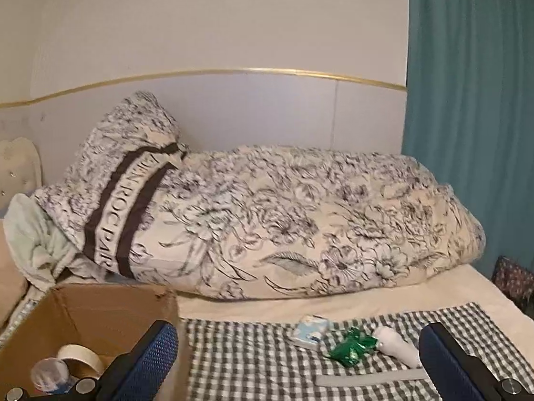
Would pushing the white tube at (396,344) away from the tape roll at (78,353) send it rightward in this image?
yes
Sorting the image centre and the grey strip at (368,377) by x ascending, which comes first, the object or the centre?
the centre
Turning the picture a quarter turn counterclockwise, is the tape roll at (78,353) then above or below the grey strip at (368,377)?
below
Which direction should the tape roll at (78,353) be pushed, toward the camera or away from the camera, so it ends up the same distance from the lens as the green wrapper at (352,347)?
away from the camera
